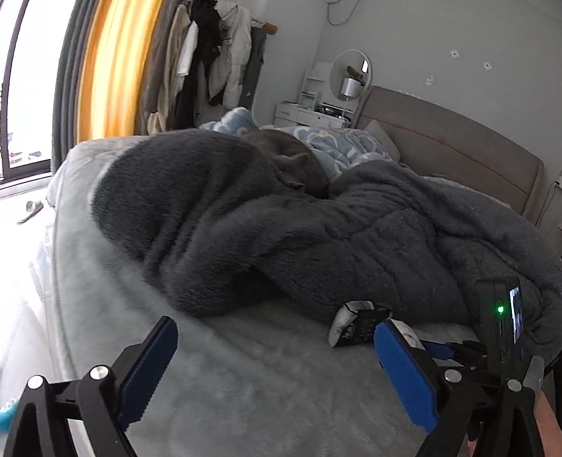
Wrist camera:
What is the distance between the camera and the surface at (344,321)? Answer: Maybe 10.1 in.
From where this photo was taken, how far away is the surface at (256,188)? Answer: Close to 12.0 in.
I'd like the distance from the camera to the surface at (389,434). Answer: Looks like 6.4 in.
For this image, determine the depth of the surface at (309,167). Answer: 21.7 in, roughly.
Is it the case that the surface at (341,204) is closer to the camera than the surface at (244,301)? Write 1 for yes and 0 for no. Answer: 0
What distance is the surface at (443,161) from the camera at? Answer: The camera is 58.0 in from the surface at (443,161).
